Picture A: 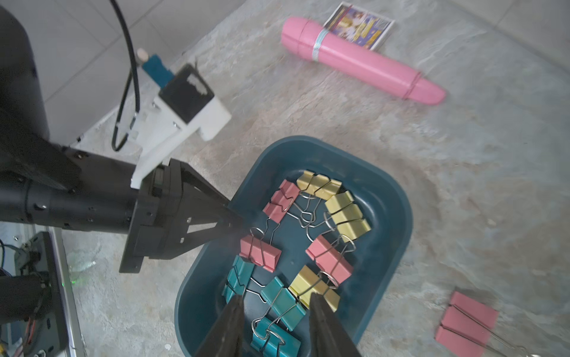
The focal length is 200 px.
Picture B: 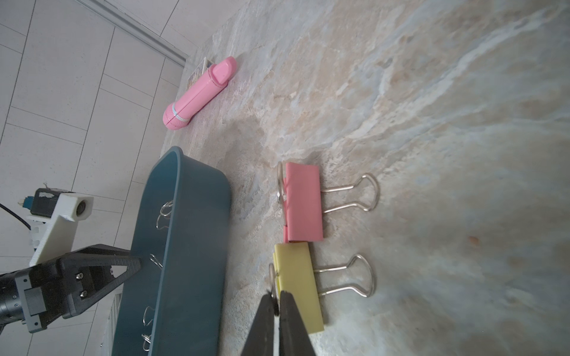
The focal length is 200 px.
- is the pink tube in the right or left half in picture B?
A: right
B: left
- B
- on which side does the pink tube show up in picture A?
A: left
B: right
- B
